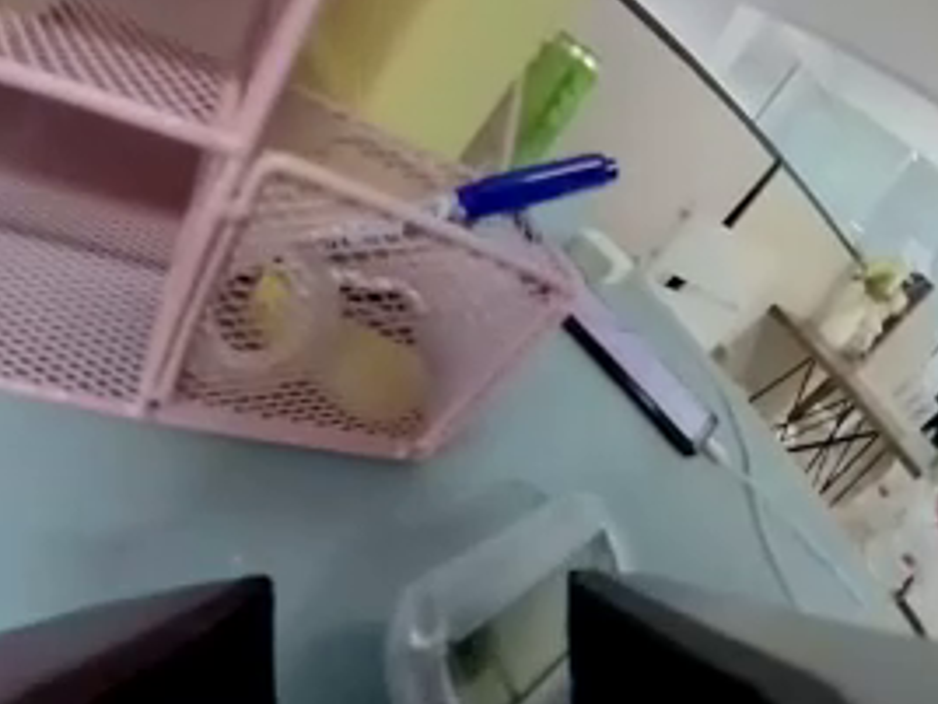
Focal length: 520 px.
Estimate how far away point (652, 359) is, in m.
0.357
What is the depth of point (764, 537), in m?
0.262
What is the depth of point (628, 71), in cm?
67.3
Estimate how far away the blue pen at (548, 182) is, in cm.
16.1
